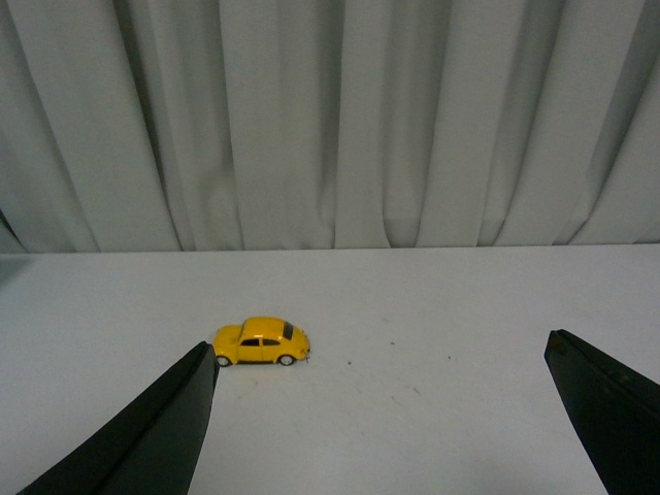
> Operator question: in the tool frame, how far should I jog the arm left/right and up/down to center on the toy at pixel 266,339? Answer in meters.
Left by 0.071 m and down by 0.207 m
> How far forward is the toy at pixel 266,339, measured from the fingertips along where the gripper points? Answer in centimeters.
23.1 cm
